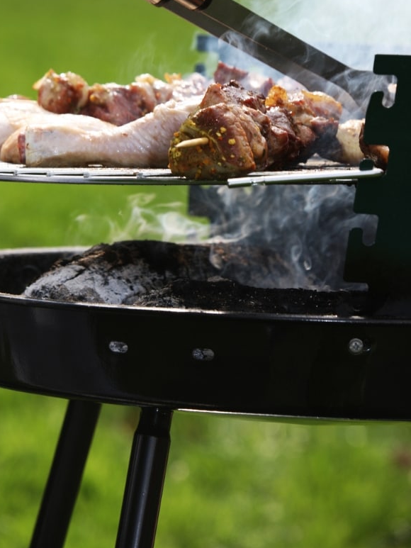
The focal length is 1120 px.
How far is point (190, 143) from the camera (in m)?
1.67
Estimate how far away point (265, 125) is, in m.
1.80
